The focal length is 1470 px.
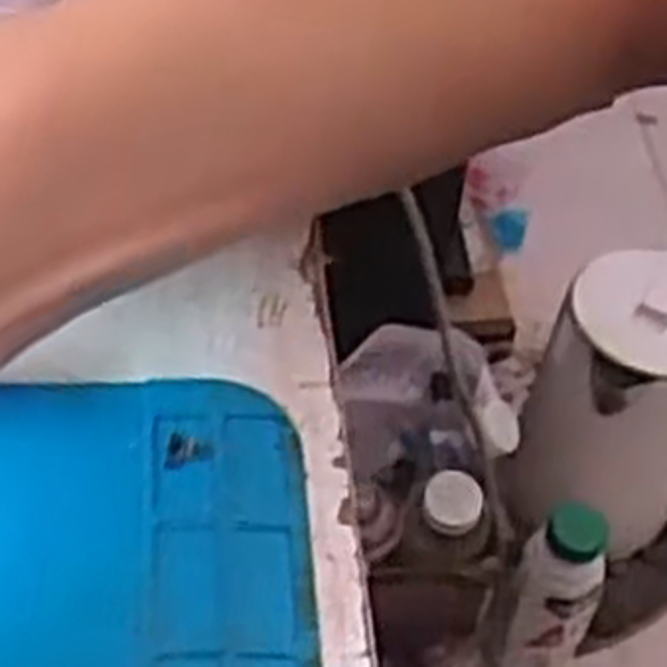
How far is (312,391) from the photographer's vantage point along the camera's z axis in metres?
0.324

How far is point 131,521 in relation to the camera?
29.5cm

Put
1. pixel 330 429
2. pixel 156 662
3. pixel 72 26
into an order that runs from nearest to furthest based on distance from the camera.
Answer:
1. pixel 72 26
2. pixel 156 662
3. pixel 330 429

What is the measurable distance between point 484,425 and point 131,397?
80.4cm

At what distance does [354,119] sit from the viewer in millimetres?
320

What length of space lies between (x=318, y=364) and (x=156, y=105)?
0.090 meters

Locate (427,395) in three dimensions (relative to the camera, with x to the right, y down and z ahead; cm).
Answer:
(7.3, 4.8, 116.0)

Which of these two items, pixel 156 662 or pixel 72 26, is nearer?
pixel 72 26

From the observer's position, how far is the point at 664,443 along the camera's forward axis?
4.209ft

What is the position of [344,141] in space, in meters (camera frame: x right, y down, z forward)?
(0.002, -0.042, 0.320)

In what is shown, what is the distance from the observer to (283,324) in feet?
1.105

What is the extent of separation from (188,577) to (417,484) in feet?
2.664

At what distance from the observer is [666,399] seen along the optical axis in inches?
50.27

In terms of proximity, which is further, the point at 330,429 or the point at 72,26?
the point at 330,429

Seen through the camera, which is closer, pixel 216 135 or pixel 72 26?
pixel 72 26

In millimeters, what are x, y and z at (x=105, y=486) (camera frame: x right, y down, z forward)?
(-47, 31, 300)

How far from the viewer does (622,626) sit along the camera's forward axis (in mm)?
1235

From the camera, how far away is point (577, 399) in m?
1.224

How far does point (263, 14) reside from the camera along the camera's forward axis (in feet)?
0.913

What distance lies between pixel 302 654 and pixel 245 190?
0.091 meters

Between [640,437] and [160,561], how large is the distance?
1.019 m

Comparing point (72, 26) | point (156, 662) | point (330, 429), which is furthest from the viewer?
point (330, 429)

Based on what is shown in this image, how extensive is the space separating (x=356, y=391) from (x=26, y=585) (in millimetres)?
871
